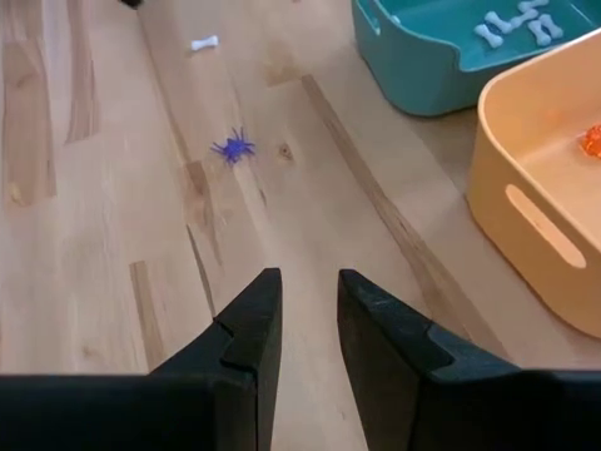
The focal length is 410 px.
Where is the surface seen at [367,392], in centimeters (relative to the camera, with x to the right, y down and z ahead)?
(1.4, 3.4, 8.4)

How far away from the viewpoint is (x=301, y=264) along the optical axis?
0.254m

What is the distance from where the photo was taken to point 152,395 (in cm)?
3.3

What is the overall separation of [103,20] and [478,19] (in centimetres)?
35.4

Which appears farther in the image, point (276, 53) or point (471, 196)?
point (276, 53)

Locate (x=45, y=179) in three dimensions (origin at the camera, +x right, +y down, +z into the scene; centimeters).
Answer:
(-19.8, -3.6, 30.4)

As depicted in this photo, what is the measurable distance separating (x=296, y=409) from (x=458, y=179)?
177 mm

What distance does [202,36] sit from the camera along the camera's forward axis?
0.372 meters

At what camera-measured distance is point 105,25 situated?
39.5cm

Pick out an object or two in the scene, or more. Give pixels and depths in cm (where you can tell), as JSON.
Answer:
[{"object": "teal bin", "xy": [446, 63], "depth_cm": 24.2}, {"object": "orange bin", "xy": [582, 226]}]

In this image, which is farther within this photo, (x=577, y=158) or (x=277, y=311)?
(x=577, y=158)

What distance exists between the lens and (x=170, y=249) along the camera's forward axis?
266 mm

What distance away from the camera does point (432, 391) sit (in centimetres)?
5.9

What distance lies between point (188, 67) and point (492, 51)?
0.251 m

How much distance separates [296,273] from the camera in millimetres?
252

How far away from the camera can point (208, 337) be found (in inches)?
2.68

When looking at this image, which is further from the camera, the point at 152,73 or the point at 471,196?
the point at 152,73

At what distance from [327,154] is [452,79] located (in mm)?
93
